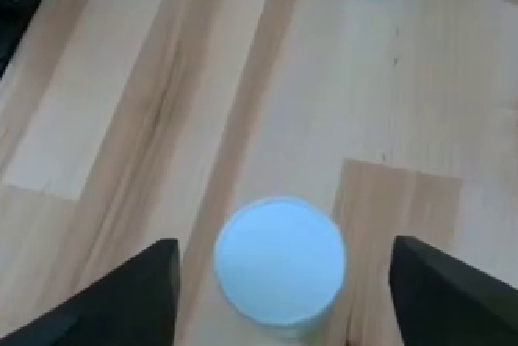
From the fingertips, the distance to the upright white-capped bottle comes to 0.9 centimeters.
